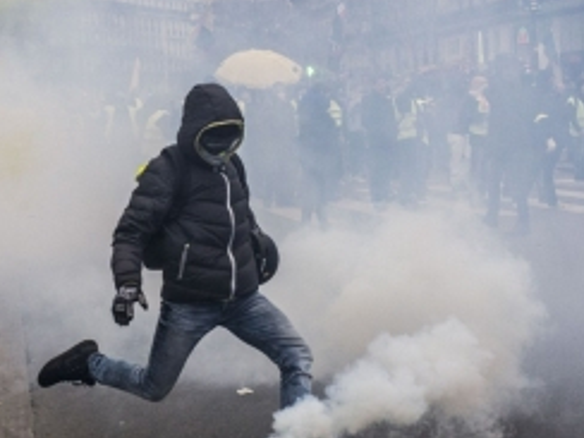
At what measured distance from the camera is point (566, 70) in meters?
23.5

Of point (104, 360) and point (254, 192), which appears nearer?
point (104, 360)

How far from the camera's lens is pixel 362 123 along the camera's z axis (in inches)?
769

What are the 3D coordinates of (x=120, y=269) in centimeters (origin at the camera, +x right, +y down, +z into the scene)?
(-72, 21, 530)

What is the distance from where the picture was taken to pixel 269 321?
18.5 feet

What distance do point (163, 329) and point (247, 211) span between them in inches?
25.2

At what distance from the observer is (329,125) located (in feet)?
58.4

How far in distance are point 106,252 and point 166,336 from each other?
9.87 m

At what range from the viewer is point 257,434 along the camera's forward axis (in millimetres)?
6302

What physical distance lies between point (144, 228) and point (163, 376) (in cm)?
70

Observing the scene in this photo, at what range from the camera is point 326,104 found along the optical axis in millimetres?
18177

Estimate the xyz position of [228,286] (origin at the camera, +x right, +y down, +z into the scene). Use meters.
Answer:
(-0.27, 0.29, 5.49)

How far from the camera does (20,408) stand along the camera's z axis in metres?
7.14

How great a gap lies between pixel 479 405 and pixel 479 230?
30.9 ft

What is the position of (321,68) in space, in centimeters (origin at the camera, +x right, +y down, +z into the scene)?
(76, -395, 3377)

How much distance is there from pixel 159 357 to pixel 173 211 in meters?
0.66

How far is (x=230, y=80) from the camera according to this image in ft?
80.7

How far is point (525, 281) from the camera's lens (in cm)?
955

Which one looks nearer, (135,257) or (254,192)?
(135,257)

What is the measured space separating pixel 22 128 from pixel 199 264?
542 inches
